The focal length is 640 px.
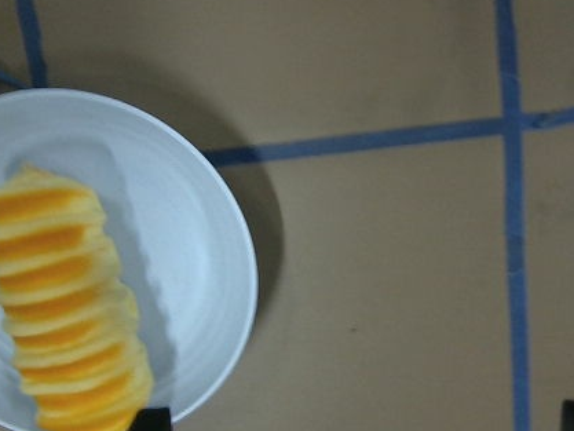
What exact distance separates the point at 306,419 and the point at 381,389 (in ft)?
0.162

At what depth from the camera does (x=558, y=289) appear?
353 millimetres

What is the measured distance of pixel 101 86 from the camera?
1.119 feet

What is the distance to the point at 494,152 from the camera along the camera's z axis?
334 millimetres

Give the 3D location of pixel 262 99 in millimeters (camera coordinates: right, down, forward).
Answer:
(-13, -61, 336)

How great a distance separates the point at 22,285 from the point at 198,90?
0.131 meters

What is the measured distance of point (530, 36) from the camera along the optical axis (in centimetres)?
31.6

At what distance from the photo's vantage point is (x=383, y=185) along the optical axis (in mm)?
344

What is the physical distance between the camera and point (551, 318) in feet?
1.175

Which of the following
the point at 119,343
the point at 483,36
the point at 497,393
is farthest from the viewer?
the point at 497,393

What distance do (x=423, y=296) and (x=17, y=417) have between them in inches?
9.41

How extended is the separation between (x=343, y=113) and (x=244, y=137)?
0.054m

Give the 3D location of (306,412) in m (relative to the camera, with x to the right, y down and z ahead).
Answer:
(0.012, 0.117, 0.387)

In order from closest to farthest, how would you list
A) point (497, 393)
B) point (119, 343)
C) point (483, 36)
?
1. point (483, 36)
2. point (119, 343)
3. point (497, 393)

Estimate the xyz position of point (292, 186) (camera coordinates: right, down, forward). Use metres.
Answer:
(0.003, -0.016, 0.348)

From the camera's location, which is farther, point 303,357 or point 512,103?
point 303,357

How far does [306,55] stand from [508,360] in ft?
0.680

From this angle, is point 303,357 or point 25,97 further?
point 303,357

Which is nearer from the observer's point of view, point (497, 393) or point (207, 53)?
point (207, 53)

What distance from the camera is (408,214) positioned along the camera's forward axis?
34.7cm

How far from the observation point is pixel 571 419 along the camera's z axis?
13.8 centimetres

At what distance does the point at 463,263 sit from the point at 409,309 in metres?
0.040

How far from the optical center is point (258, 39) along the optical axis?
1.073ft
